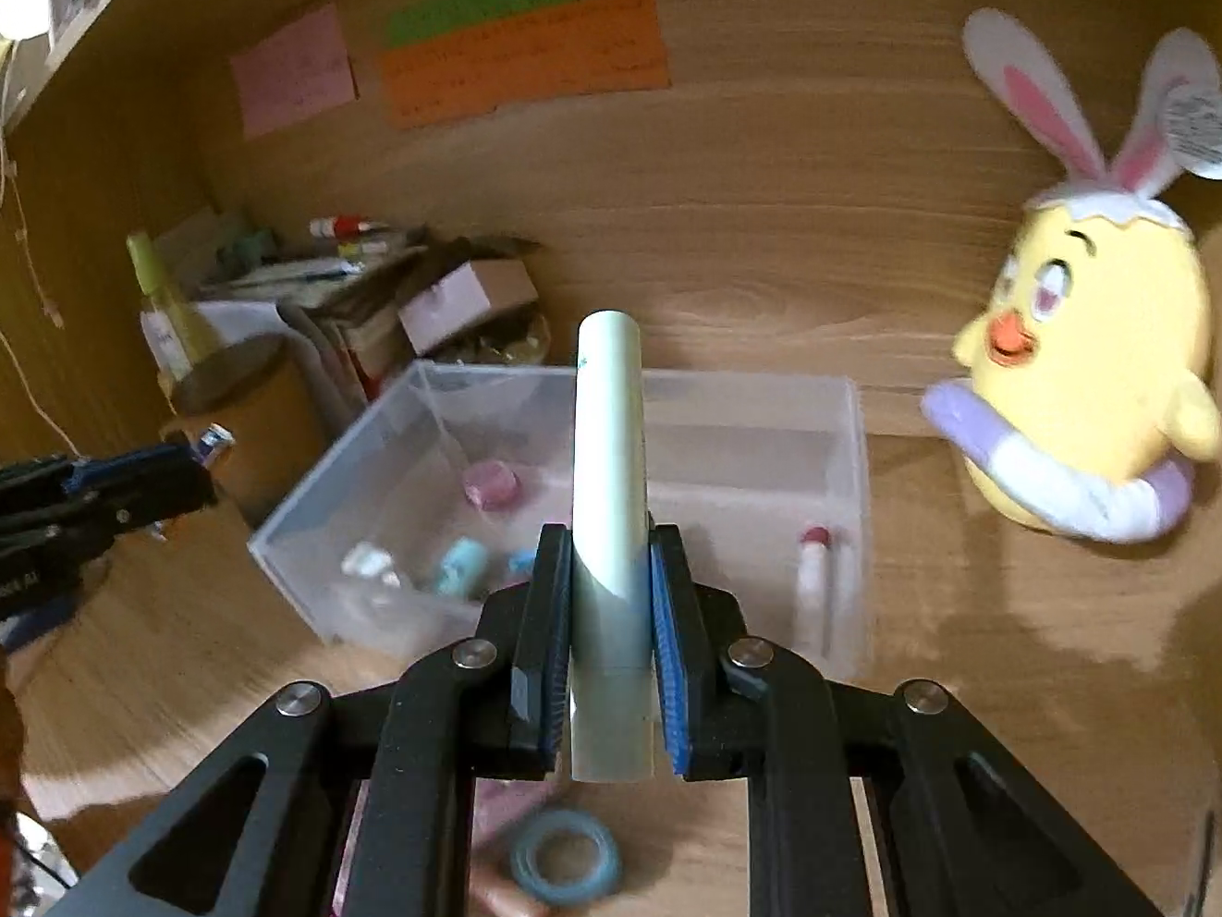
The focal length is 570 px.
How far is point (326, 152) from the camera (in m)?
0.405
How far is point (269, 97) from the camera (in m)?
0.386
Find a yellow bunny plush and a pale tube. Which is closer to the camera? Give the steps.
Yellow bunny plush: pixel (1078, 418), depth ≈ 18.1 cm
Pale tube: pixel (611, 727), depth ≈ 9.5 cm
Depths: 9.5 < 18.1
Closer: pale tube
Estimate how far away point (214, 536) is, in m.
0.353
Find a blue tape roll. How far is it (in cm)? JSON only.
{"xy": [601, 881], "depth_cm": 14.8}
